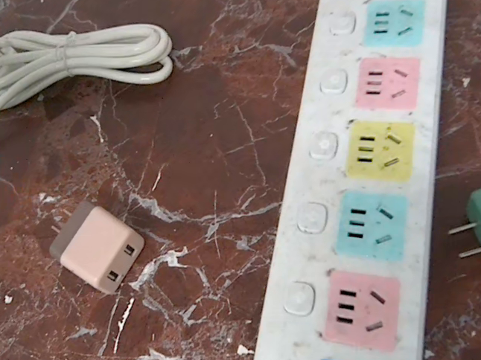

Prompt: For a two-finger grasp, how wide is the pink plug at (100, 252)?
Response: roughly 5.0cm

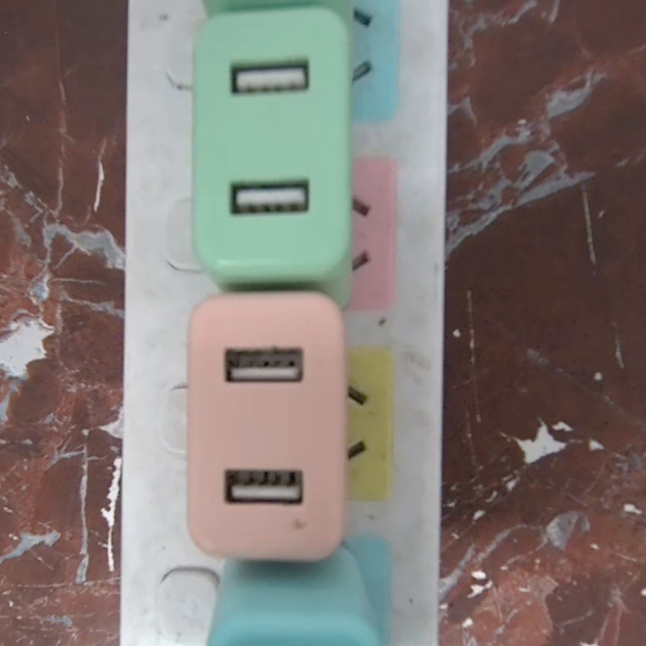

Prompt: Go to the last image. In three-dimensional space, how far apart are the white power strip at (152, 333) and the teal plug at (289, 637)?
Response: roughly 8.1cm

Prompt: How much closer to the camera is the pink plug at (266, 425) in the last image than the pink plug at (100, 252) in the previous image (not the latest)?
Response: 22.6cm

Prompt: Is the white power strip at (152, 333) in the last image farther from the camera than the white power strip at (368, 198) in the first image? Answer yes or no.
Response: no

